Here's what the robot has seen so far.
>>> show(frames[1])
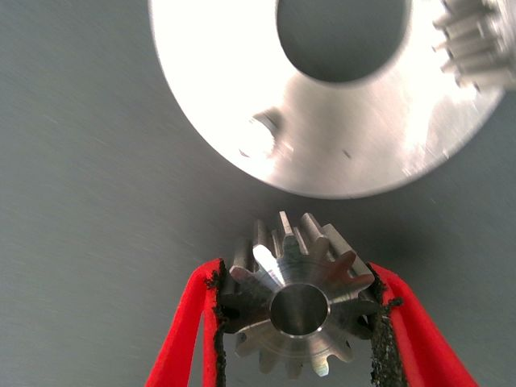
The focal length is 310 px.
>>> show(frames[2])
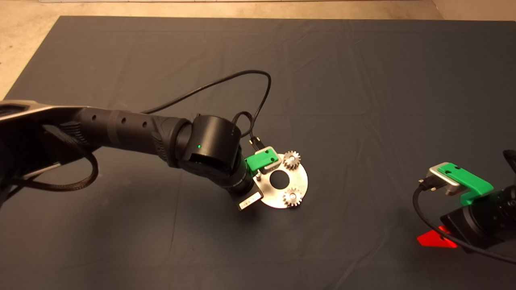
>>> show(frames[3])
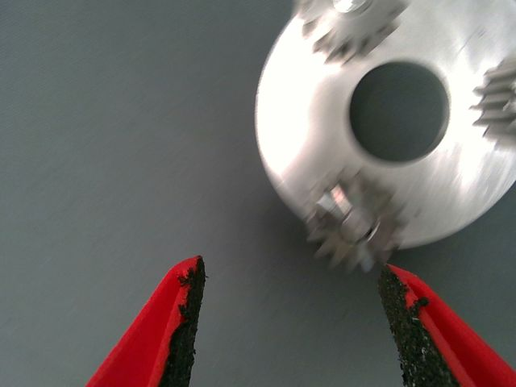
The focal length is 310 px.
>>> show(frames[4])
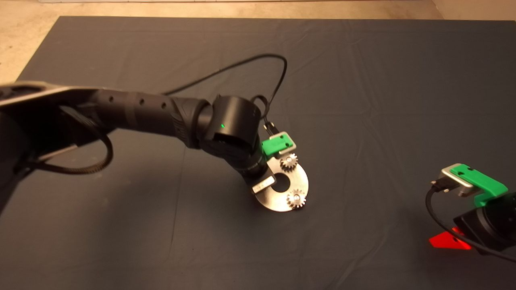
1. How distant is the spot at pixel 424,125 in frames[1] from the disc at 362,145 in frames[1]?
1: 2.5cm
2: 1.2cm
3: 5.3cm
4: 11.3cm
1
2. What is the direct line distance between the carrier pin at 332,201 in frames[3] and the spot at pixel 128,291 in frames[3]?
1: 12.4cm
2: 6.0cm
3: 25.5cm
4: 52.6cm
1
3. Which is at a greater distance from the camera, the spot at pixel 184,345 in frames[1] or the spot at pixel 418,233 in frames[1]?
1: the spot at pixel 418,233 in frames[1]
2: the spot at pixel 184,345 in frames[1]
1
